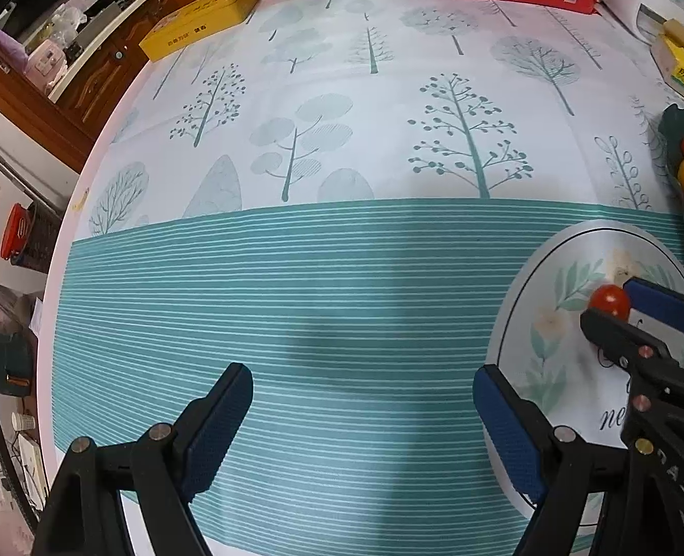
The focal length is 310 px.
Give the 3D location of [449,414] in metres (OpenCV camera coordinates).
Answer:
(0.054, 0.069, 0.142)

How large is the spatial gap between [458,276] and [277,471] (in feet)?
0.490

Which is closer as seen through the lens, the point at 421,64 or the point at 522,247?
the point at 522,247

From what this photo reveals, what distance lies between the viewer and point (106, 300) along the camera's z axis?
21.4cm

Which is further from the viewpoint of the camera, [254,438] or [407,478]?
[254,438]

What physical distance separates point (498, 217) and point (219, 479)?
0.761 feet

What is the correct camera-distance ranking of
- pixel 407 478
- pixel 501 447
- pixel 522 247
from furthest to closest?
pixel 522 247 → pixel 407 478 → pixel 501 447

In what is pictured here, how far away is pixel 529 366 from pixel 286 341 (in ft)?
0.439

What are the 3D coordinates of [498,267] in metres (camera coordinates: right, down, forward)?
(0.086, -0.006, 0.158)

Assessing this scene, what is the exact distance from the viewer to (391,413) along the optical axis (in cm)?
14.8

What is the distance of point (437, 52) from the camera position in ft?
0.721

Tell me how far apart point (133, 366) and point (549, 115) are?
14.52 inches

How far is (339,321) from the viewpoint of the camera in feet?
0.551

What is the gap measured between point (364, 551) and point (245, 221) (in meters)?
0.218

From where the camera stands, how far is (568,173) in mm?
164

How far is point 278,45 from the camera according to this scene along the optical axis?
0.886 feet

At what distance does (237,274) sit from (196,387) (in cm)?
7.7

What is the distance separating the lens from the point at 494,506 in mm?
120

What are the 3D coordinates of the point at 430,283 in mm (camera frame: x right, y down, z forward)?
(47, 3, 164)

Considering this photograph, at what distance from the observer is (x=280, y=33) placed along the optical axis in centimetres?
28.0

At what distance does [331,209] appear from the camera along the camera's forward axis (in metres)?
0.189

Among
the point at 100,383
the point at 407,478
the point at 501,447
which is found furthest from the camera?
the point at 100,383

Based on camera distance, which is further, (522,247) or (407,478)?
(522,247)
